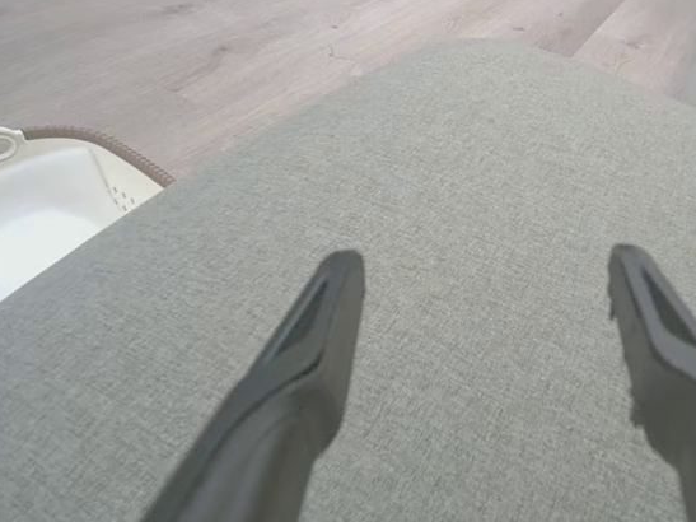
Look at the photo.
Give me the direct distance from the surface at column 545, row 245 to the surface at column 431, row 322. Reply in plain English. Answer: Straight-line distance, the surface at column 545, row 245 to the surface at column 431, row 322: 73 mm.
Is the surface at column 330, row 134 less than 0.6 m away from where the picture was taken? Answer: Yep
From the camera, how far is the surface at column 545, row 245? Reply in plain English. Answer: In camera coordinates, the surface at column 545, row 245 has a depth of 275 mm.
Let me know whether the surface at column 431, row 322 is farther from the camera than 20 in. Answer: Nope
